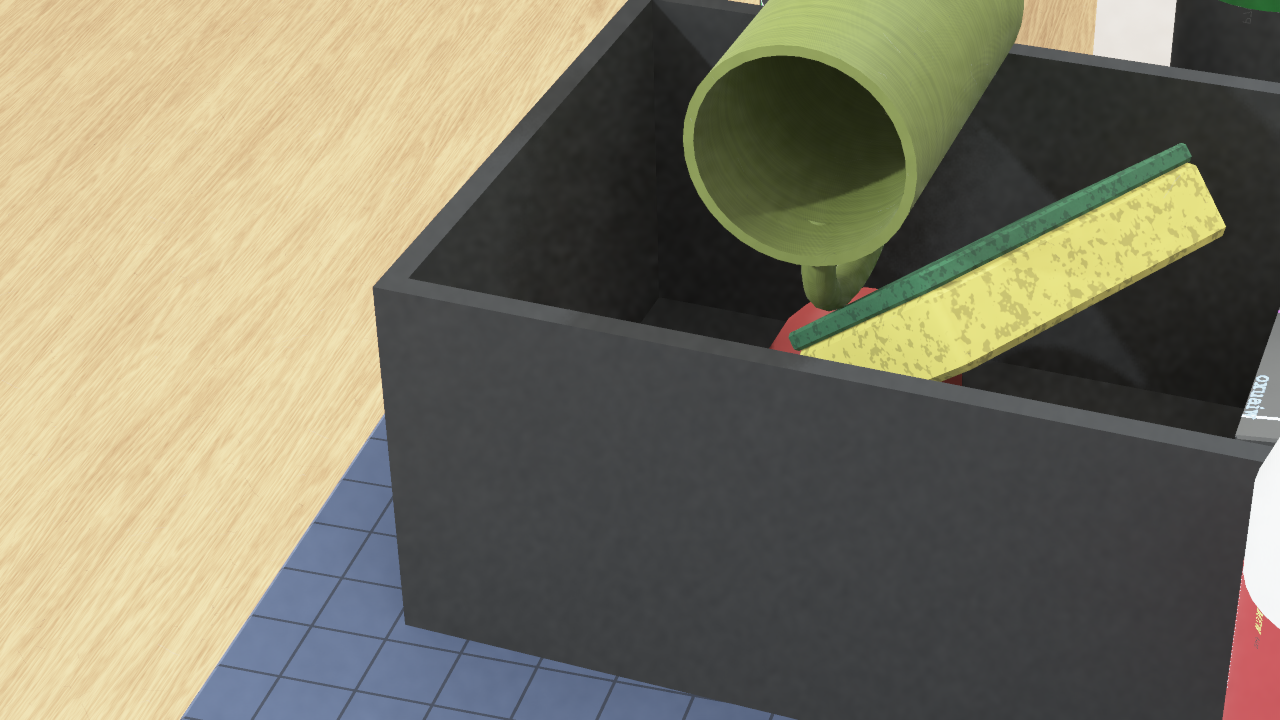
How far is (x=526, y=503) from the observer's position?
732 mm

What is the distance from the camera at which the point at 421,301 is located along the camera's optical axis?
70.6 cm

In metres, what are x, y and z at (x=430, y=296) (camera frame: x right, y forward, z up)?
(-0.057, 0.705, 0.017)

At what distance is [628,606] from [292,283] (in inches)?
72.82

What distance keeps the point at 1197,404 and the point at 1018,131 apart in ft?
0.367

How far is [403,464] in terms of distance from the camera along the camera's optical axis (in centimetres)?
74.2

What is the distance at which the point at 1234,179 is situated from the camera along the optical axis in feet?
2.662

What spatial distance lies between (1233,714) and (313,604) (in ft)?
0.965

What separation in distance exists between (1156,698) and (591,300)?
254 millimetres

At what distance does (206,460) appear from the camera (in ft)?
7.561

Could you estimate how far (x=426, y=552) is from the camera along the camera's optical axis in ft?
2.484

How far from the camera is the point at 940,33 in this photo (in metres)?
0.710

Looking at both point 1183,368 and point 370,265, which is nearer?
point 1183,368

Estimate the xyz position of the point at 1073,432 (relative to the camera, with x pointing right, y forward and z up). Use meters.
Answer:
(0.109, 0.649, -0.018)

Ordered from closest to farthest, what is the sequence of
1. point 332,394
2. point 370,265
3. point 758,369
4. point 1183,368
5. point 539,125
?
1. point 758,369
2. point 539,125
3. point 1183,368
4. point 332,394
5. point 370,265

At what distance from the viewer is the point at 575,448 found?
714mm

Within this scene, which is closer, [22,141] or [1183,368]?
[1183,368]
